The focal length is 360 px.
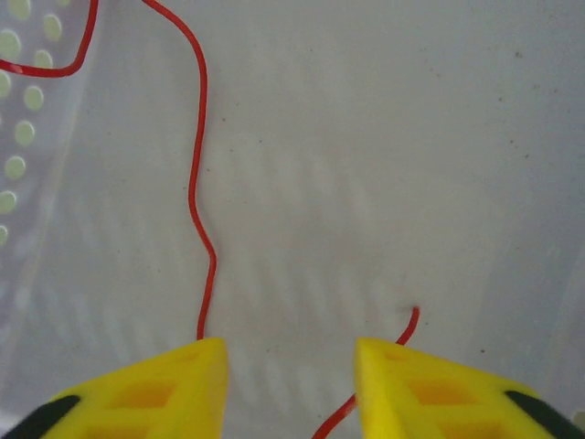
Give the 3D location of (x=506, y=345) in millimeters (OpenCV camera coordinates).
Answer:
(92, 52, 149)

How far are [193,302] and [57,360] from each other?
72 millimetres

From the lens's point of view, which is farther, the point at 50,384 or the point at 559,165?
the point at 50,384

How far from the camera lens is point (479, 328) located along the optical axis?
15.0 centimetres

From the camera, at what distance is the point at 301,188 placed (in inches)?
6.14

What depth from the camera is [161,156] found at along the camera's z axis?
0.16m

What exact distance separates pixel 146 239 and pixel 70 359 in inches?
2.68

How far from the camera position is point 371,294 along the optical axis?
15.4cm

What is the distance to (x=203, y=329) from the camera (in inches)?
6.31

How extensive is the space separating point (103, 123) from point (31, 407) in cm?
13.8

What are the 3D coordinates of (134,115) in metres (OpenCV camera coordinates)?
(-0.069, -0.048, 0.162)

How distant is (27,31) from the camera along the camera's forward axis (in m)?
0.13

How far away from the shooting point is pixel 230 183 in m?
0.16

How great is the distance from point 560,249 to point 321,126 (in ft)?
0.36

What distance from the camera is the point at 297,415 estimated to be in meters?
0.16

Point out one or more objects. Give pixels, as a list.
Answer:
- red cable [193, 181]
